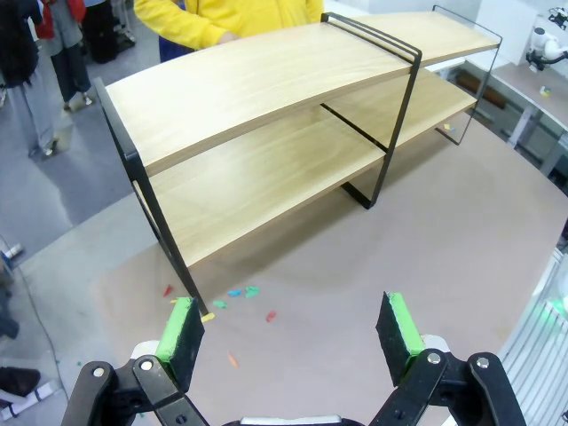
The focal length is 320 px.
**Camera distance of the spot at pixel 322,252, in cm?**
~61.3 cm

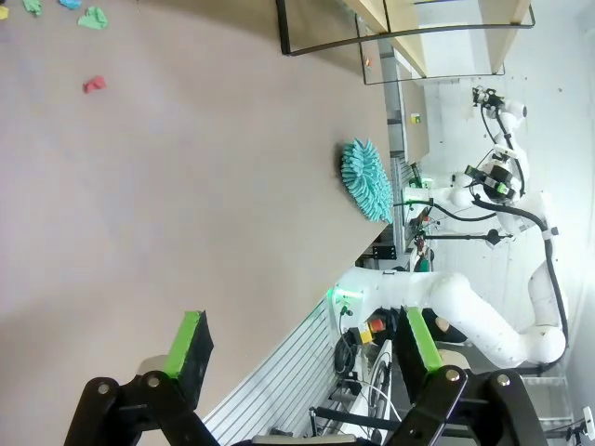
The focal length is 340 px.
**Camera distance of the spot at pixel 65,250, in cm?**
~20.3 cm

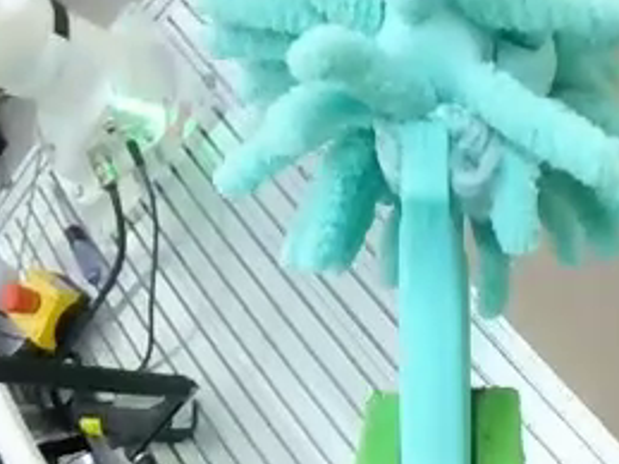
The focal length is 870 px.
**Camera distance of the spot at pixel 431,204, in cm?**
~11.7 cm

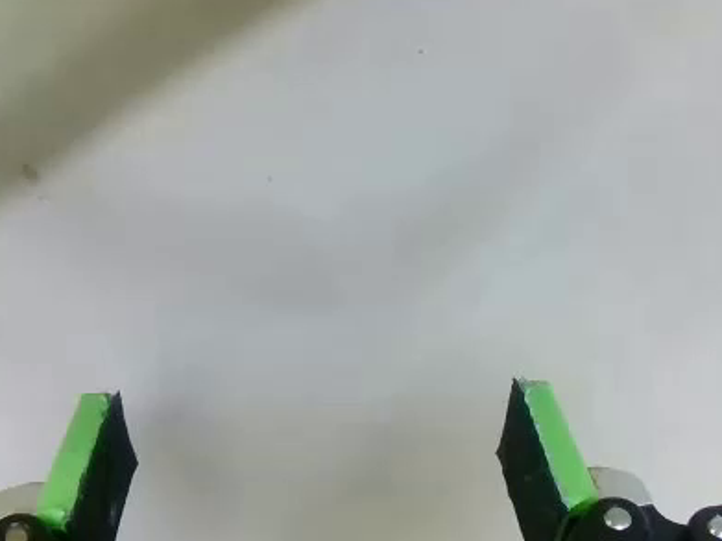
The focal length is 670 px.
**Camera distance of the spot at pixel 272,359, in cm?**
~23.7 cm

